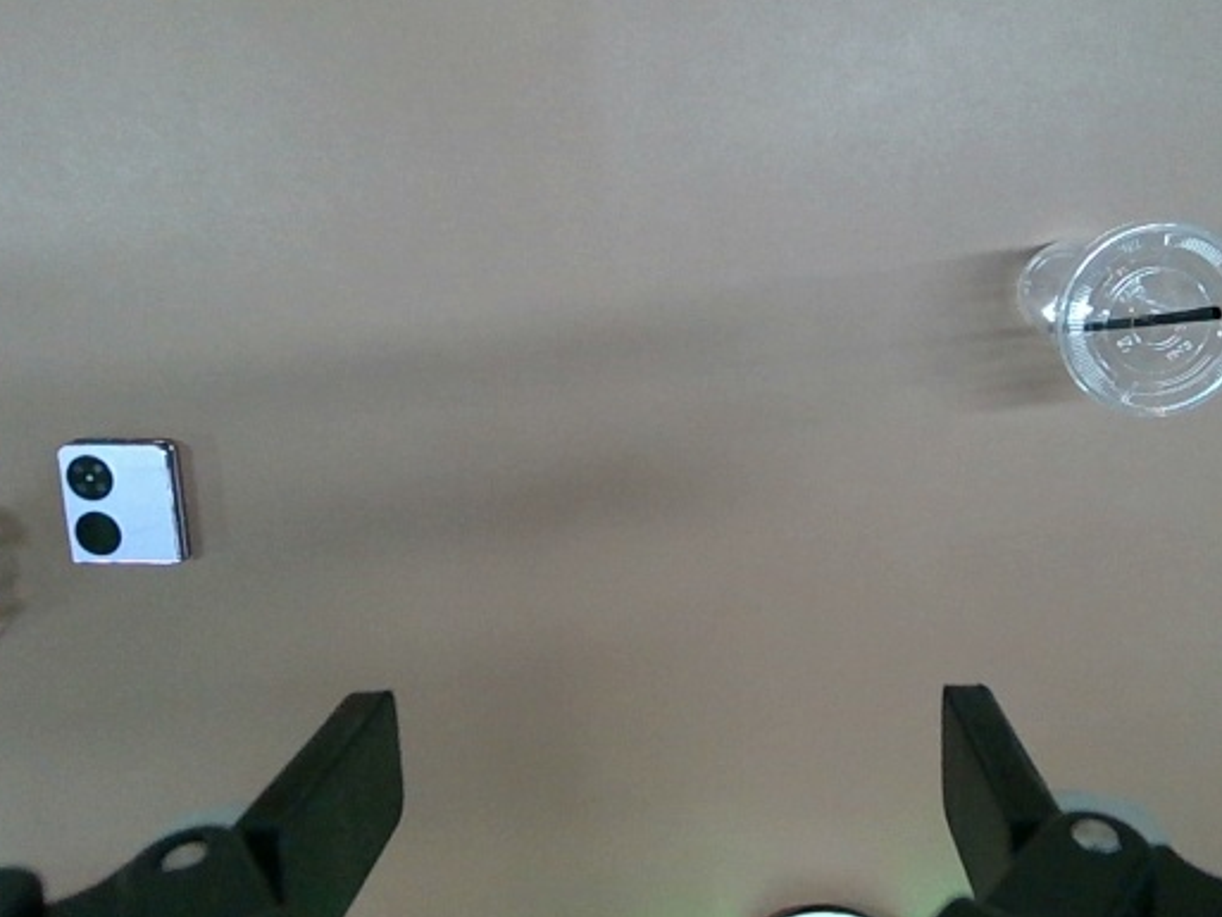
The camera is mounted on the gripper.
How broad is the phone @ (x=120, y=484)? 3.3 inches
